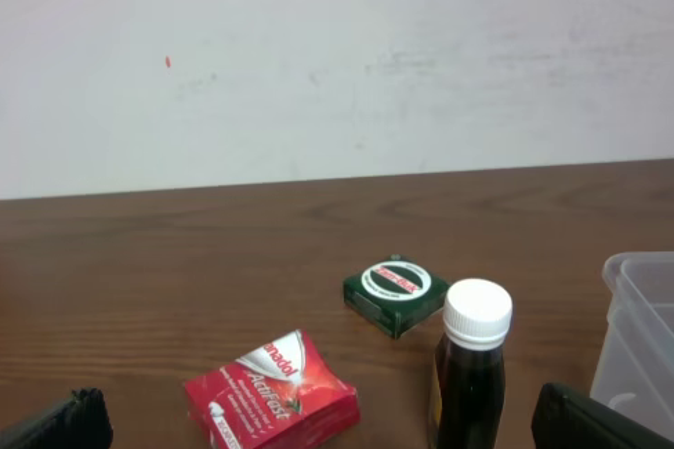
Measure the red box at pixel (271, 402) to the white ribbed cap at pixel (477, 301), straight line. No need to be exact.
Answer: 5 in or so.
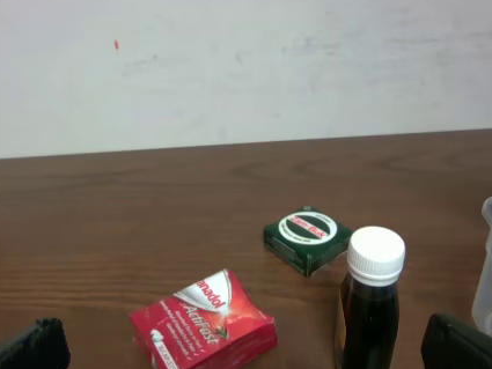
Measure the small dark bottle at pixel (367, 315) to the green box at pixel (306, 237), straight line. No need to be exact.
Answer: 6 in or so.
